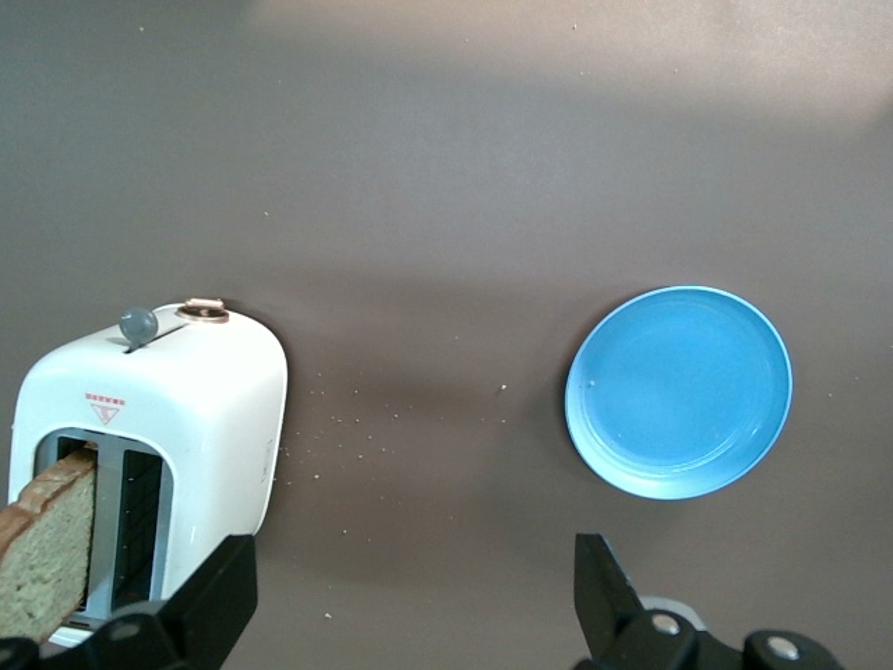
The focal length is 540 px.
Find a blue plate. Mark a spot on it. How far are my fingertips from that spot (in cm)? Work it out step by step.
Where the fingertips would meet: at (417, 545), depth ~ 16.4 cm
Blue plate: at (680, 383), depth ~ 49.0 cm
Ahead = object depth - fingertip depth = 49.0 - 16.4 = 32.6 cm
Right of the fingertips ~ 21.9 cm
Down from the fingertips ~ -2.4 cm
Total distance = sqrt(ahead**2 + right**2 + down**2) = sqrt(32.6**2 + 21.9**2 + (-2.4)**2) = 39.3 cm
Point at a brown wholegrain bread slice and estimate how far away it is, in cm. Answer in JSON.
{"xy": [48, 526], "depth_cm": 31.5}
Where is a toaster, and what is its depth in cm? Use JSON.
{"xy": [177, 404], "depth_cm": 33.1}
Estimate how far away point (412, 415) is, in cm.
50.5
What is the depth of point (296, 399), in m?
0.50
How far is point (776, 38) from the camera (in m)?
0.43
